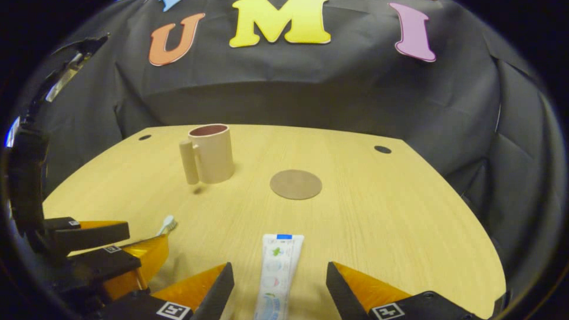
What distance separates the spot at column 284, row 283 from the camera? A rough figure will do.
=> Close to 14 cm.
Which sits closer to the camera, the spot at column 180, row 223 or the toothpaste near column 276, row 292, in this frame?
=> The toothpaste near column 276, row 292 is closer to the camera.
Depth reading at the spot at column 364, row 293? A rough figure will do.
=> Approximately 8 cm.
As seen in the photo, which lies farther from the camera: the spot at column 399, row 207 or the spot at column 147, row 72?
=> The spot at column 147, row 72 is more distant.
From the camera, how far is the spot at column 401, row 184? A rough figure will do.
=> I'd estimate 32 cm.
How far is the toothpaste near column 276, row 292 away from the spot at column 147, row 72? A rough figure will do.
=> Approximately 98 cm.
